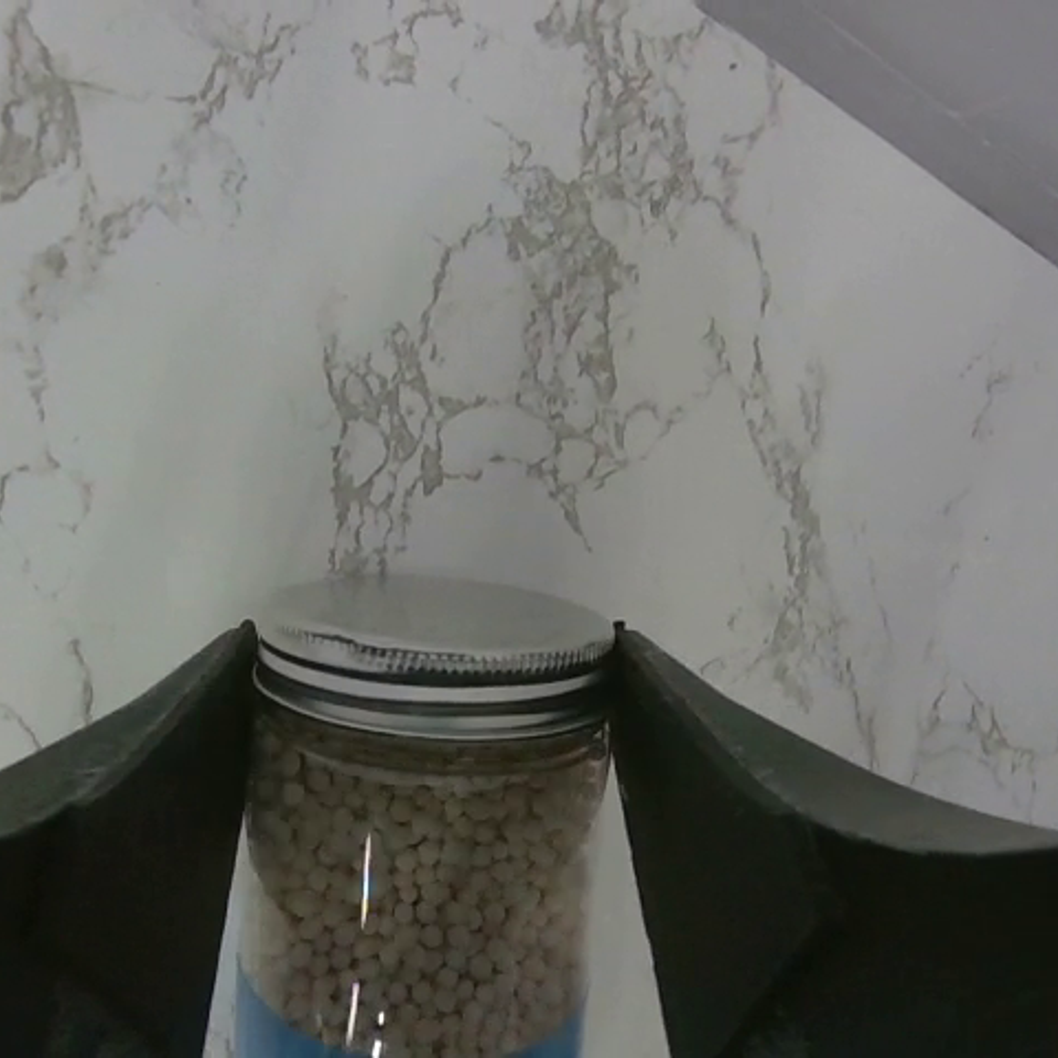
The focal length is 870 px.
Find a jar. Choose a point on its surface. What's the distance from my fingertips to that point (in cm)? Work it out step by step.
Where the fingertips would meet: pixel (432, 651), depth ~ 14.9 cm
Jar: pixel (430, 754), depth ~ 12.0 cm
Forward = object depth - fingertip depth = 12.0 - 14.9 = -2.9 cm
Right of the fingertips ~ 0.0 cm
Down from the fingertips ~ 1.0 cm
Total distance = sqrt(forward**2 + right**2 + down**2) = sqrt((-2.9)**2 + 0.0**2 + 1.0**2) = 3.1 cm
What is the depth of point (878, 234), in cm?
19.5
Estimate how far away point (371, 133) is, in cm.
15.9
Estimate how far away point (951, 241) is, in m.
0.202
